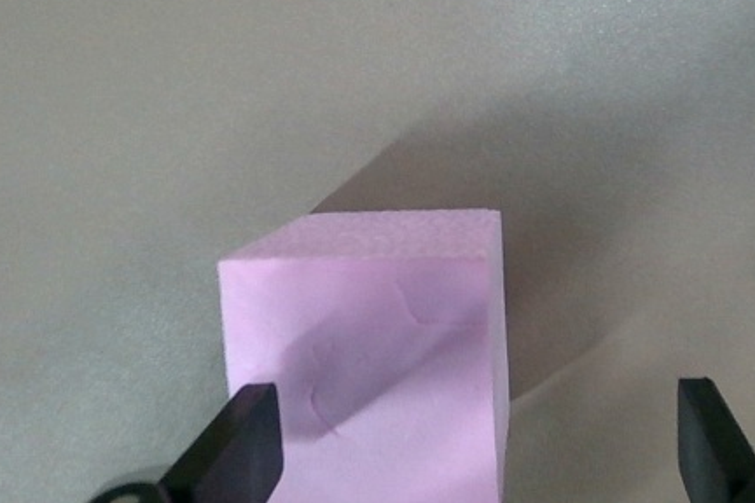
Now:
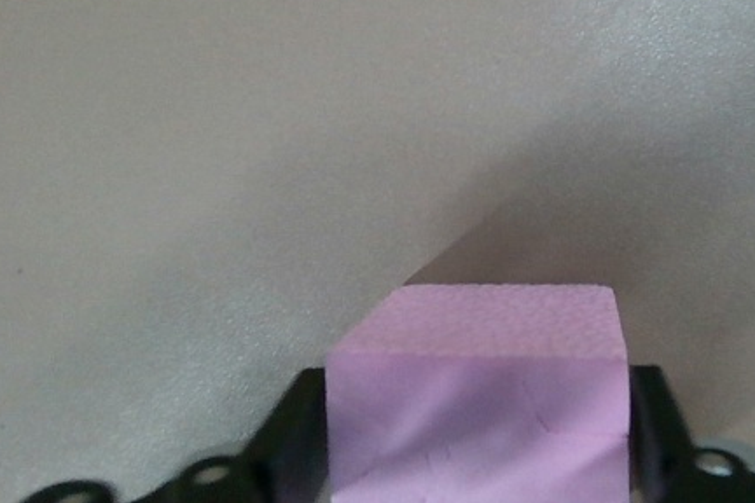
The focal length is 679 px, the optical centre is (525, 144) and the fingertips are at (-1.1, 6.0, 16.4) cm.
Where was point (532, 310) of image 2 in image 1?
[419, 227]
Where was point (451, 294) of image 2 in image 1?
[351, 218]
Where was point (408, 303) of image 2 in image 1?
[308, 225]
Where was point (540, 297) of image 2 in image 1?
[431, 218]
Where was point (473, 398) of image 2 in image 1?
[351, 293]
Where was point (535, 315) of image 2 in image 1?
[420, 230]
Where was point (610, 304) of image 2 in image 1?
[492, 222]
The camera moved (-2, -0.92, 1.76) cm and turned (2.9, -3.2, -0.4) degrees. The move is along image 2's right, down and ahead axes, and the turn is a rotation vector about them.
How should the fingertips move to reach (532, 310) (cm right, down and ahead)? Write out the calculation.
In image 1: (419, 227)
Lens distortion: small
With the camera's turn undone = (419, 227) rotated by (-2.9, 3.2, 0.4) degrees = (456, 261)
Parallax in x = 456 - 532 = -76 px
Pixels from centre = 456 - 525 = -69 px
Depth = (focal length * move right - pixels from centre * move ahead) / parallax = (679 * (-2) - (-69) * 1.76) / (-76) = (-1358 - (-121.44)) / (-76) = -1236.56 / (-76) = 16.3 cm
Right of the camera = (x - centre x) * depth / focal length = (532 - 525) * 16.3 / 679 = 0.2 cm
Down from the camera = (y - centre y) * depth / focal length = (310 - 144) * 16.3 / 679 = 4.0 cm
From the fingertips = (right, down, depth) - fingertips = (0.2, 4.0, 16.3) - (-1.1, 6.0, 16.4) = (1.3, -2.0, -0.1) cm
Would the fingertips close on that exact spot? no
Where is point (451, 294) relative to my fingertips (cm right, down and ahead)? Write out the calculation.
In image 1: (351, 218)
Lens distortion: small
With the camera's turn undone = (351, 218) rotated by (-2.9, 3.2, 0.4) degrees = (389, 251)
Parallax in x = 389 - 451 = -62 px
Pixels from centre = 389 - 525 = -136 px
Depth = (focal length * move right - pixels from centre * move ahead) / parallax = (679 * (-2) - (-136) * 1.76) / (-62) = (-1358 - (-239.36)) / (-62) = -1118.64 / (-62) = 18.0 cm
Right of the camera = (x - centre x) * depth / focal length = (451 - 525) * 18.0 / 679 = -2.0 cm
Down from the camera = (y - centre y) * depth / focal length = (294 - 144) * 18.0 / 679 = 4.0 cm
From the fingertips = (right, down, depth) - fingertips = (-2.0, 4.0, 18.0) - (-1.1, 6.0, 16.4) = (-0.9, -2.0, 1.6) cm
Would the fingertips close on that exact spot? no
